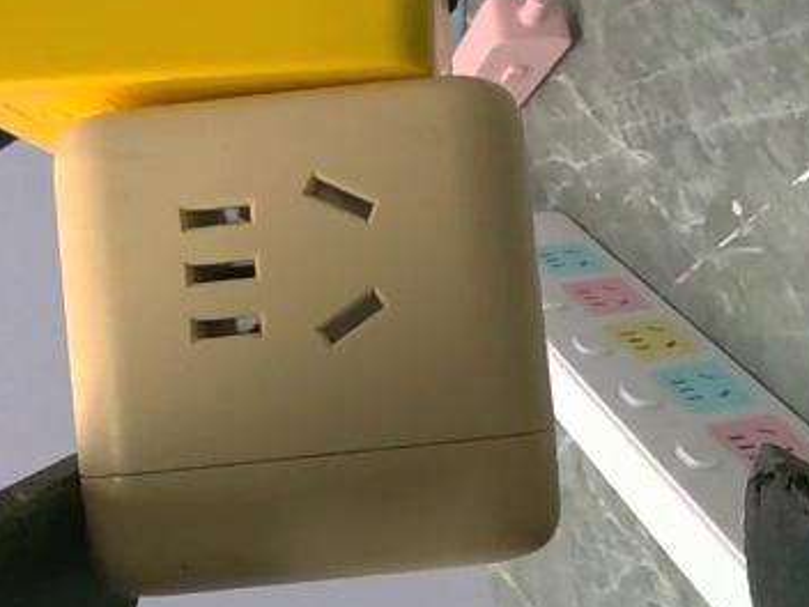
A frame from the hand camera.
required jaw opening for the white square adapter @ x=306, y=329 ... 5 cm
